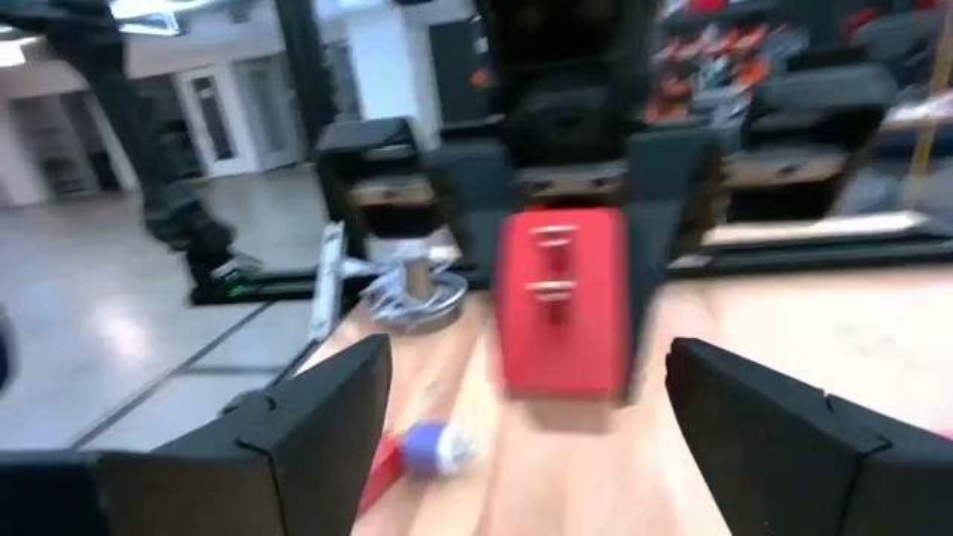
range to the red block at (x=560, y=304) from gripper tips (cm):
1.3
